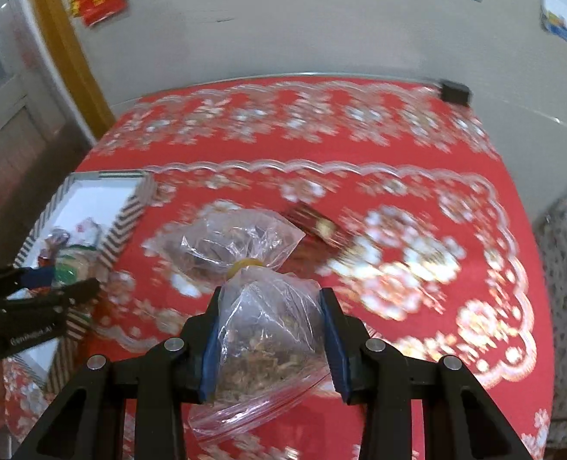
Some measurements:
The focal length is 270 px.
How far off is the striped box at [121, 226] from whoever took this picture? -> Estimated at 29cm.
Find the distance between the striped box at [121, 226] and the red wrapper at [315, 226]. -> Roughly 24cm in a straight line.
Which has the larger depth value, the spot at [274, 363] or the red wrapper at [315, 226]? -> I think the red wrapper at [315, 226].
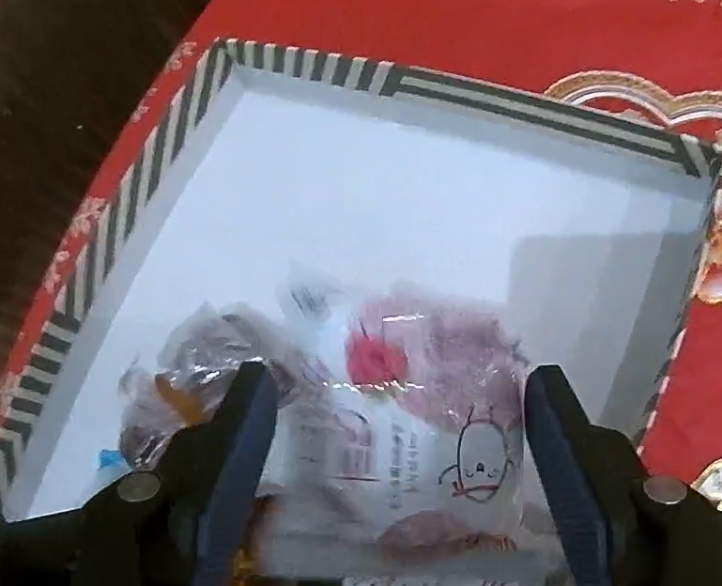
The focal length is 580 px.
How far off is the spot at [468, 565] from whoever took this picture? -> Estimated at 14cm.
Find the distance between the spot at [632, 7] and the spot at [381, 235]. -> Roughly 16cm in a straight line.
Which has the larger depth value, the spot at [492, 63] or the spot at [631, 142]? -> I think the spot at [492, 63].
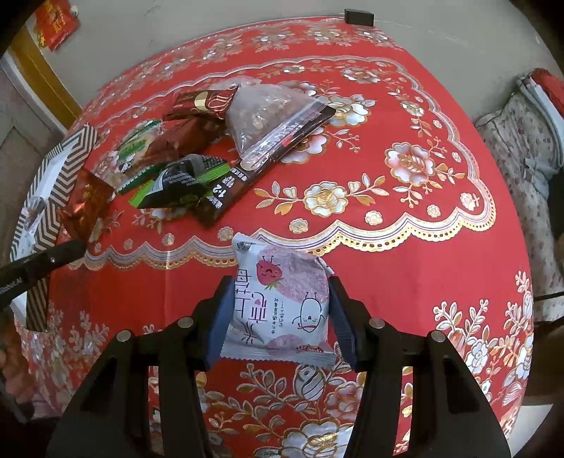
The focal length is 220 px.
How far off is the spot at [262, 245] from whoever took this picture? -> Estimated at 12cm.
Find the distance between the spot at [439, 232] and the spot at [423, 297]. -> Roughly 5cm in a straight line.
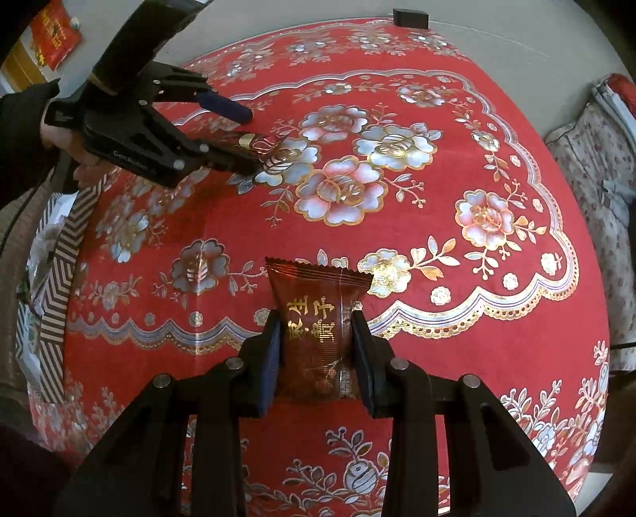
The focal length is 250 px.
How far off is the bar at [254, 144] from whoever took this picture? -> Estimated at 18cm.
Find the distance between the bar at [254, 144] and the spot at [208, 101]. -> Roughly 7cm in a straight line.
